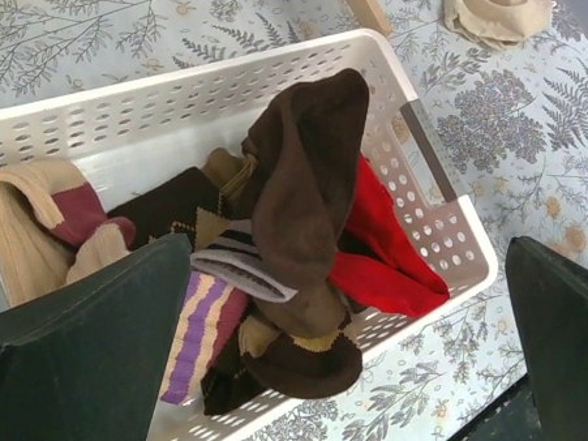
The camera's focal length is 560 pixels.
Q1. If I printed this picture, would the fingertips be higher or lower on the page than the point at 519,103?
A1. lower

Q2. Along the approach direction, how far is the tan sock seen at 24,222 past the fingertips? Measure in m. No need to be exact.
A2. 0.09 metres

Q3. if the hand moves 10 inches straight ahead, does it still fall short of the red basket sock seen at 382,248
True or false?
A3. false

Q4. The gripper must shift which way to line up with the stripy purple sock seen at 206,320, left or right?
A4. left

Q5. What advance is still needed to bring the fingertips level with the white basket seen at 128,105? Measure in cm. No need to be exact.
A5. 17 centimetres

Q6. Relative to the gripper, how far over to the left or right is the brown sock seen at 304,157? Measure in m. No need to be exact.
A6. left by 0.03 metres

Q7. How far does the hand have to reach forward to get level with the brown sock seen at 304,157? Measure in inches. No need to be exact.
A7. 6 inches

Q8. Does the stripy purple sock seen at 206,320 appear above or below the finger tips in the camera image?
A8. below

